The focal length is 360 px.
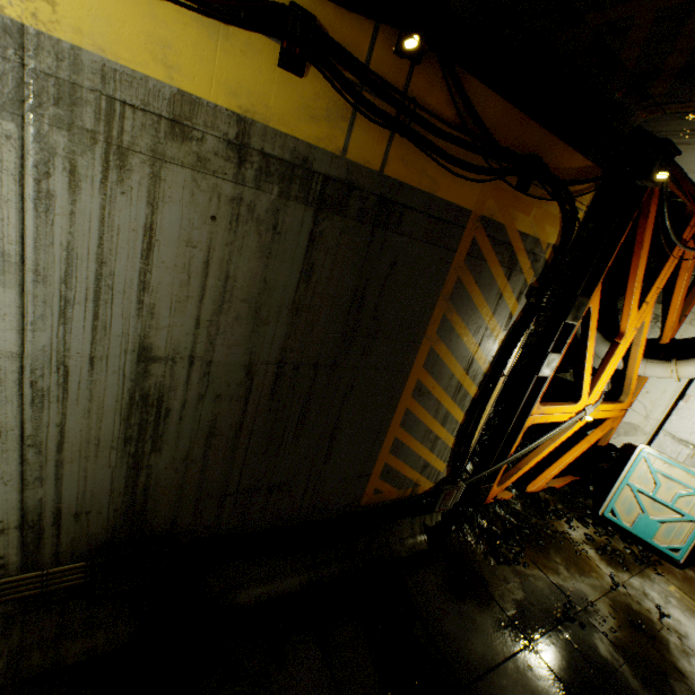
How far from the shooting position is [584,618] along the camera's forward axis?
6040 mm

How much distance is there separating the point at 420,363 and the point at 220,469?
2778 millimetres

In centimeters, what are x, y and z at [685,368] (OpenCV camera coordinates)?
(750, 47, 804)

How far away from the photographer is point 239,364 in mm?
3596

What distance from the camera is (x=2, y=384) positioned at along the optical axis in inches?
108

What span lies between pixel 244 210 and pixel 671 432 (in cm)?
1045

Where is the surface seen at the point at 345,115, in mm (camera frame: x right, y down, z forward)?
(-20, -1978, 3061)

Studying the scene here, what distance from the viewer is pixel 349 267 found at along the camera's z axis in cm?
372

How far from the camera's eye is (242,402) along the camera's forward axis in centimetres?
381

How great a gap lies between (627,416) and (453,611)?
290 inches

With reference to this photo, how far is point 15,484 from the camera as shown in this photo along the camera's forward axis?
10.1 ft

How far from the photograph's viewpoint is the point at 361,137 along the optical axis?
10.5 ft

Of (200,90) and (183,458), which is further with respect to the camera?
(183,458)

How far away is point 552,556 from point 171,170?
8838mm

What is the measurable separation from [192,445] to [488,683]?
483 cm

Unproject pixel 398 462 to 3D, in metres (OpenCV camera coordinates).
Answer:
(0.78, 1.77, 5.59)

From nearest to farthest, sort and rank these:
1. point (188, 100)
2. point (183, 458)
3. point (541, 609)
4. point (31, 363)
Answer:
point (188, 100)
point (31, 363)
point (183, 458)
point (541, 609)

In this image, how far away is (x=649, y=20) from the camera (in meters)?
3.07

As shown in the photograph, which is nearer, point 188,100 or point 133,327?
point 188,100

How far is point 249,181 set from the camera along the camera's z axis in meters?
2.93

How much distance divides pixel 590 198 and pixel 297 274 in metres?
4.42

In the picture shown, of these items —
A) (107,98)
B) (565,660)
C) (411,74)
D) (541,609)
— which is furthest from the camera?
(541,609)

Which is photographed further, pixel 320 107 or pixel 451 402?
pixel 451 402
